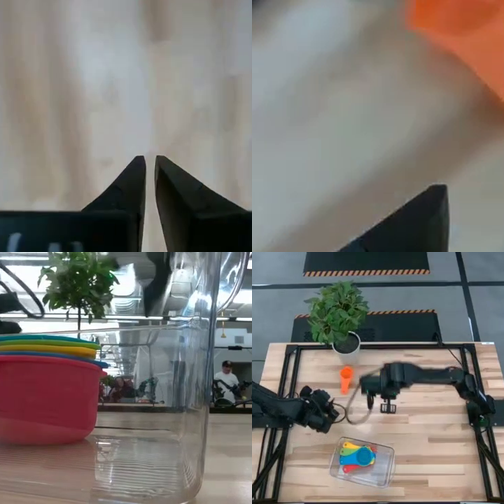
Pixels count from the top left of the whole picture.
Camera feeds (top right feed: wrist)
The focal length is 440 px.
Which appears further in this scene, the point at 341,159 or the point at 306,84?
the point at 306,84

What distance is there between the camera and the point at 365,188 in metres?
0.234

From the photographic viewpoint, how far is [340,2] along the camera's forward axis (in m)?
0.324

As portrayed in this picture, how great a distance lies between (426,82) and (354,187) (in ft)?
0.234

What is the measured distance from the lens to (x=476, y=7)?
253 millimetres

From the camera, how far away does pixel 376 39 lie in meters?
0.289

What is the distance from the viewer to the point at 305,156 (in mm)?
262

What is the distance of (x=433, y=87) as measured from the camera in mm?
250

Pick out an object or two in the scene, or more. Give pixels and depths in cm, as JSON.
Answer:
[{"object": "orange cup", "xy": [494, 39], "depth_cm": 21.2}]

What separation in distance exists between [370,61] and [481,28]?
0.085 metres

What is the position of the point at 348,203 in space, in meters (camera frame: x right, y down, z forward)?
(-0.014, 0.040, 0.234)

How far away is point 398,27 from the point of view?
11.25 inches

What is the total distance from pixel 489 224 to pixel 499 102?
0.219 ft

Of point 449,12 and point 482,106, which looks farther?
point 449,12

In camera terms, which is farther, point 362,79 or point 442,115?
point 362,79

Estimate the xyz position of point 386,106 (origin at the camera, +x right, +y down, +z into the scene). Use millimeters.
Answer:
(6, -11, 256)

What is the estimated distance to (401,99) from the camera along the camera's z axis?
10.03 inches
